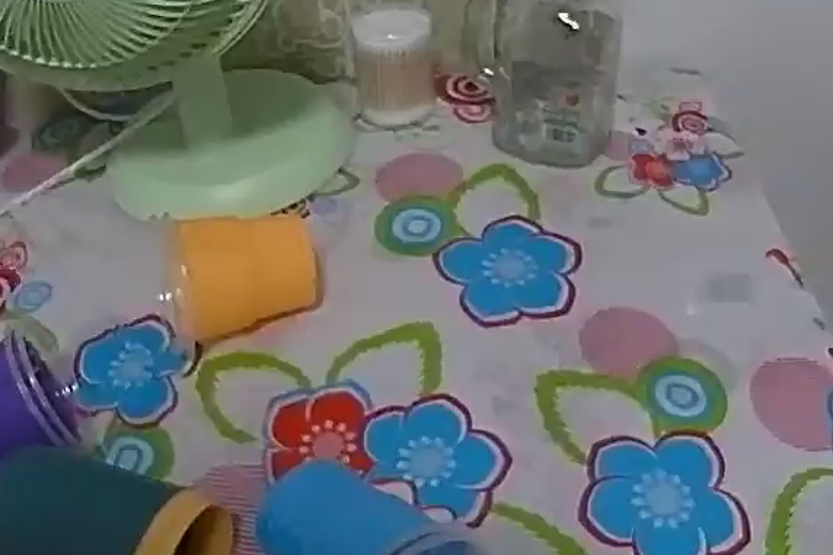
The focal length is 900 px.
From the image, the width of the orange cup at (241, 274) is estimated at 8.0 cm.
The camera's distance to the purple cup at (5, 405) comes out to 39.4 cm.
